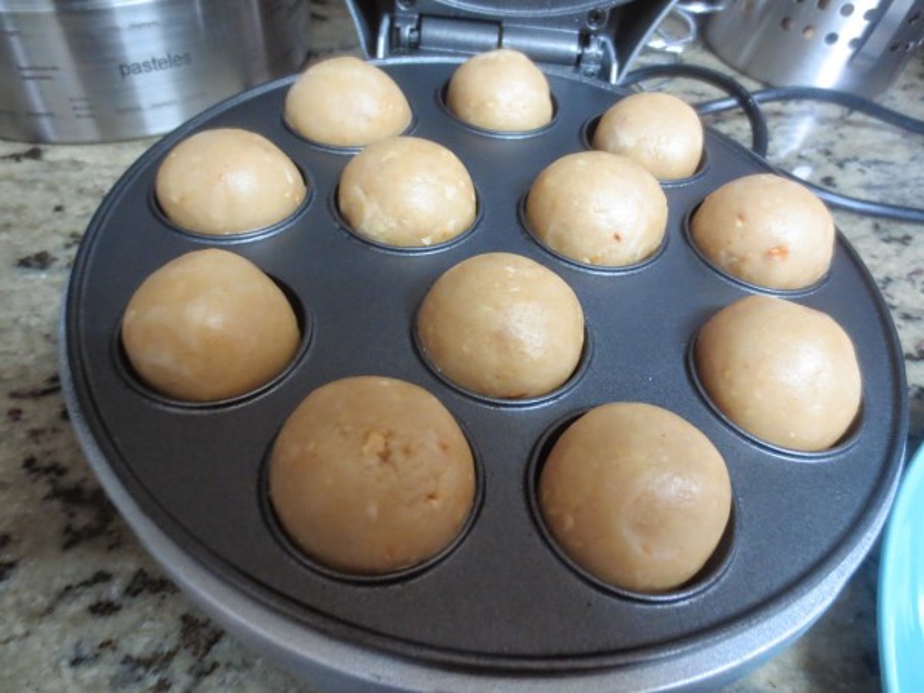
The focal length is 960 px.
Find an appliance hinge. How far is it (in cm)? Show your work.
Position in the image: (498, 36)
Opposite edges: (381, 30), (612, 51)
Size in the image = sqrt((612 - 381)^2 + (51 - 30)^2) = 232 px
Physical size: about 7.8 cm
Distance = focal length * physical size / size in the image = 960 * 7.8 / 232 = 32.3 cm
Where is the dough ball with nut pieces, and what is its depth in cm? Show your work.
Position in the image: (371, 476)
Opposite edges: (270, 459), (475, 493)
Size in the image = sqrt((475 - 270)^2 + (493 - 459)^2) = 208 px
Physical size: about 4.3 cm
Distance = focal length * physical size / size in the image = 960 * 4.3 / 208 = 19.8 cm
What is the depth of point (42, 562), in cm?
22.8
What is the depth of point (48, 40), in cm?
29.2
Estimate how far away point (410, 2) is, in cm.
31.3
